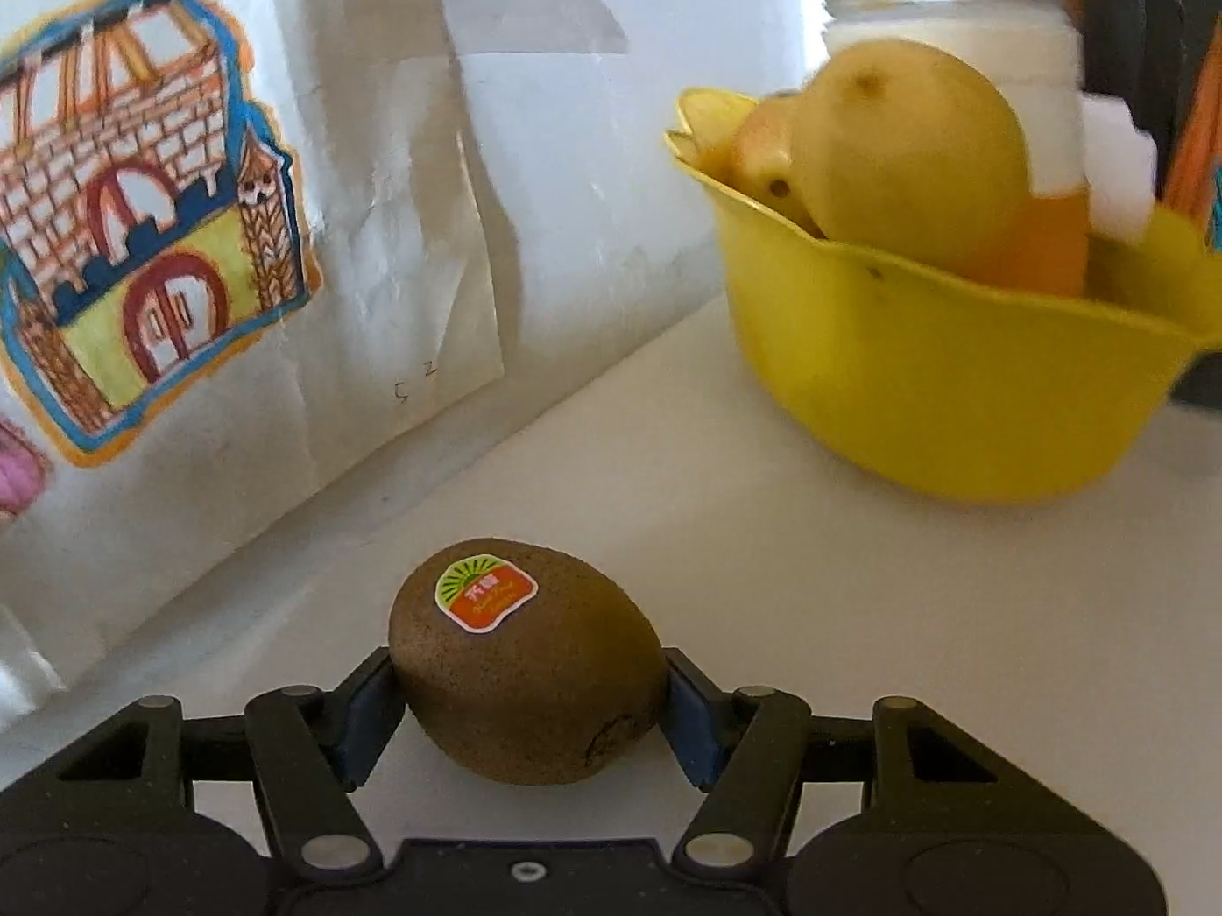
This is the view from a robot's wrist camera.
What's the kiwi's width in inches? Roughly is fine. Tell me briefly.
roughly 2 inches
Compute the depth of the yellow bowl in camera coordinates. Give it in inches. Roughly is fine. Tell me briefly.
That's 5 inches.
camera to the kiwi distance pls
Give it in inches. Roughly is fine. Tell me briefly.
4 inches or so.
